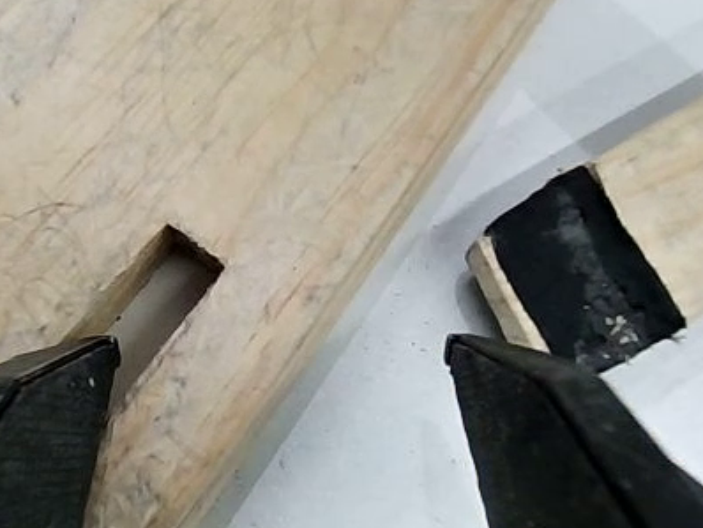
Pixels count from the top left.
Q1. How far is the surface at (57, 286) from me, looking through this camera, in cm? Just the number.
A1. 9.0

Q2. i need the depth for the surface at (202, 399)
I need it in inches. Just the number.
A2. 3.5

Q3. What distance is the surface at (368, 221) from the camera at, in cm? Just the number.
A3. 10.4

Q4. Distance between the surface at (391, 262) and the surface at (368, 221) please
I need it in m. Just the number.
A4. 0.025

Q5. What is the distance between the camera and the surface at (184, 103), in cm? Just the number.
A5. 10.8

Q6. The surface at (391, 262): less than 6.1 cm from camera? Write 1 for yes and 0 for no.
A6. 0

